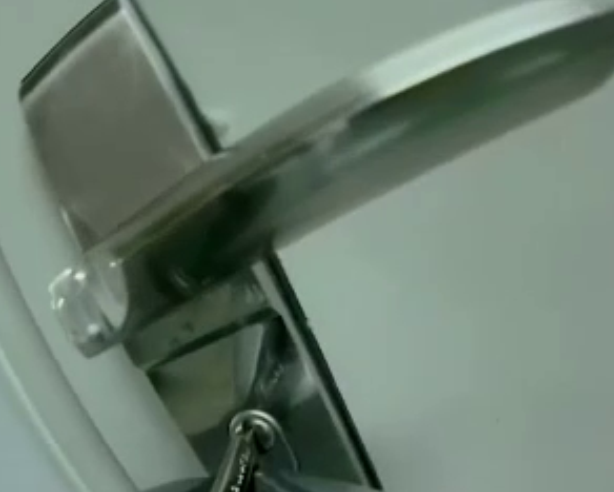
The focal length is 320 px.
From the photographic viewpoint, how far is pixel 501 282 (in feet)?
0.520

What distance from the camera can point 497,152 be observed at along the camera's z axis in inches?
6.17

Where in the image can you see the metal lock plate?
(108, 95)

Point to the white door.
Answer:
[575,417]

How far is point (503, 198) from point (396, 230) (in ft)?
0.190

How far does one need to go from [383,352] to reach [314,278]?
0.054 m

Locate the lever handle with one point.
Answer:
(404, 135)

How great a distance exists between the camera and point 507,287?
15.8 cm

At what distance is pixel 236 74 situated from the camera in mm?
156

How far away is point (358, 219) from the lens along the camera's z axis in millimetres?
160

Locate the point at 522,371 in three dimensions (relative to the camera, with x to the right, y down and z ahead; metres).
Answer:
(0.122, 0.062, 0.157)

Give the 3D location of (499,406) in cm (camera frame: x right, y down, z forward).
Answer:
(11.3, 8.4, 15.8)

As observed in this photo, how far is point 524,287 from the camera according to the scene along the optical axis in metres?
0.158

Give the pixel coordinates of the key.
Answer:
[238,480]

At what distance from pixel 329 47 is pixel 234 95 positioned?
5.2 cm

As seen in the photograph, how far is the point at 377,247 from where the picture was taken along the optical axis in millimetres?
161

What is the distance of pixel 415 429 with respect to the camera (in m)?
0.162

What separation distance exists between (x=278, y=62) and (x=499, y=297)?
160mm
